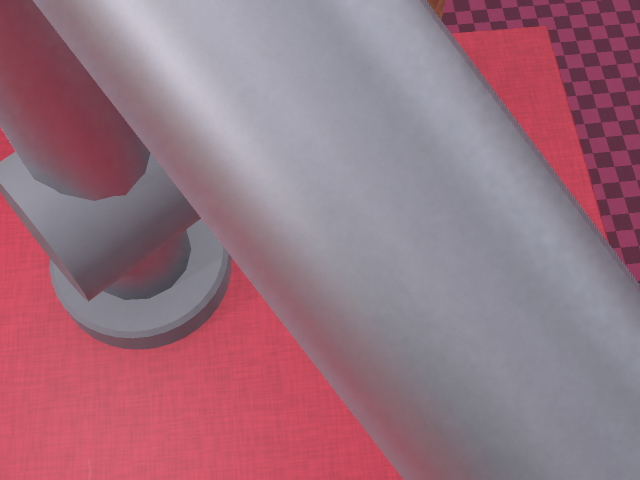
The real-world distance between the surface at column 451, row 476 and the surface at column 162, row 305 is approximately 48.2 cm.
The 3D distance between the surface at column 623, row 358 and the surface at column 20, row 326 comes to 58.5 cm.
The surface at column 162, row 305 has a depth from the camera of 66.1 cm.
The surface at column 267, row 374 has a depth from the camera of 67.4 cm.
